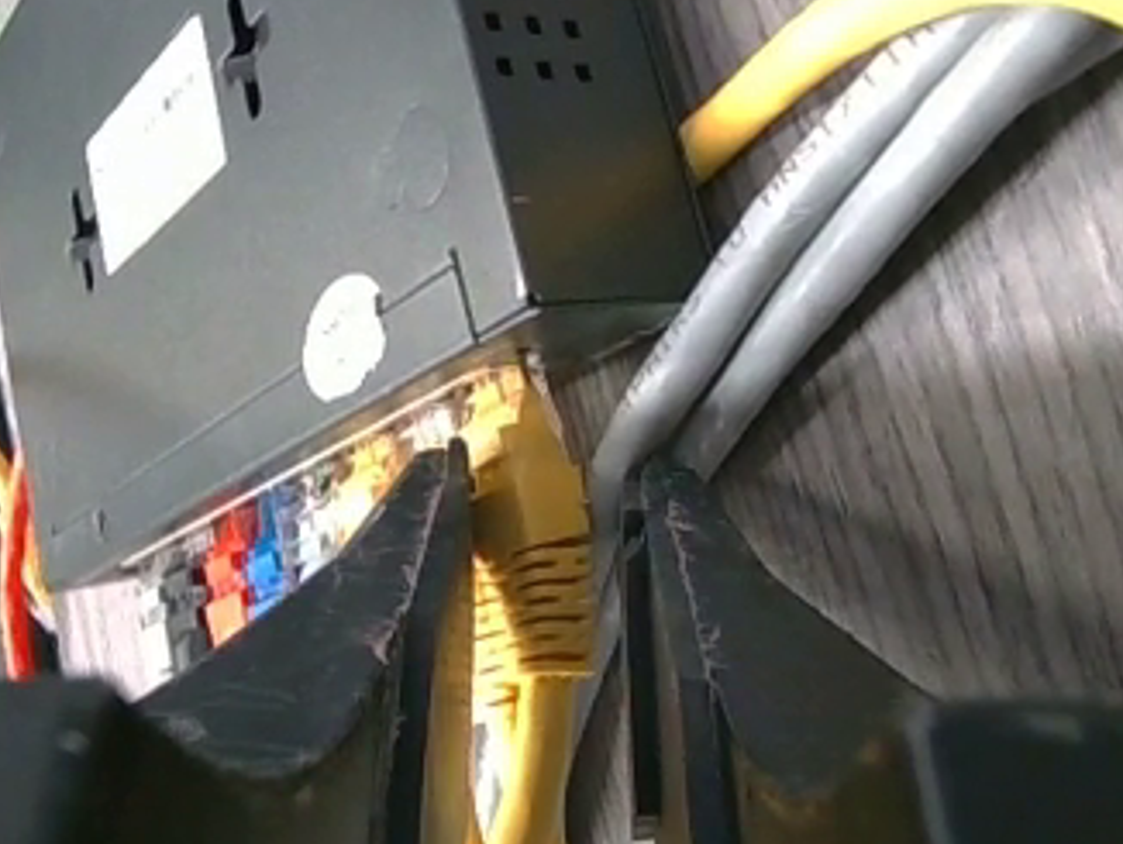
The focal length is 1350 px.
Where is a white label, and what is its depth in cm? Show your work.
Position in the image: (346, 339)
Opposite edges: (344, 277), (344, 394)
Apparent size = 394 - 277 = 117 px
Real size ≈ 1.3 cm
Depth = focal length * real size / apparent size = 1350 * 1.3 / 117 = 15.0 cm
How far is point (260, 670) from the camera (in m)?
0.085
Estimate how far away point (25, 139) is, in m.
0.228
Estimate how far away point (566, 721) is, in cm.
15.5
